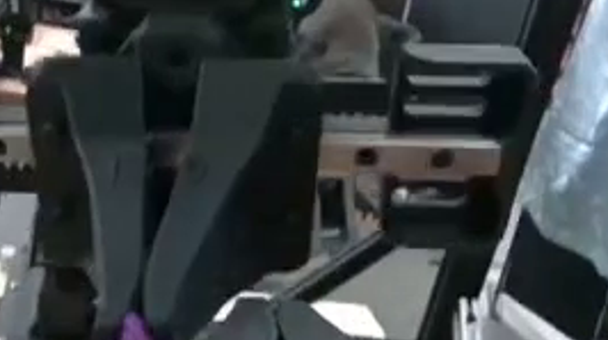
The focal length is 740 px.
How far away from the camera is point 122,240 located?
145 mm

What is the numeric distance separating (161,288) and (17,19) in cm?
160.9

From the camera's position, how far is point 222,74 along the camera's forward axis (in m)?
0.182

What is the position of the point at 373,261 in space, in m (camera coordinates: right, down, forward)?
(0.061, 0.083, 0.680)

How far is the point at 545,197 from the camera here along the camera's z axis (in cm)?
293.6

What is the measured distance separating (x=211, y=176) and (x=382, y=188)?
0.067 m

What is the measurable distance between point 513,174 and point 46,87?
12.6 cm

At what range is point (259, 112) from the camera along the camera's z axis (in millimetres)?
176

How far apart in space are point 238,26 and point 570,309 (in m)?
2.907

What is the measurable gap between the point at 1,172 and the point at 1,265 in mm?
599

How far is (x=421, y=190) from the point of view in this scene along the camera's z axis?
0.708 ft

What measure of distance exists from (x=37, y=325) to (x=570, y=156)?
2494 mm

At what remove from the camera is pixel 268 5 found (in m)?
0.213

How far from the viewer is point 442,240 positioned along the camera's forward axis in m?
0.214

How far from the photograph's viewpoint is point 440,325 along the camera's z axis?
72.0 centimetres

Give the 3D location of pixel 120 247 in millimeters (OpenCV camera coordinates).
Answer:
(-37, 15, 143)

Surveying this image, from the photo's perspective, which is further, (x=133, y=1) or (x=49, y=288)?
(x=49, y=288)

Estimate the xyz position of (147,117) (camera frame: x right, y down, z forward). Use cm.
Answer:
(-3.9, -1.3, 18.2)

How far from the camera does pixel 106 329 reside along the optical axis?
0.139 meters
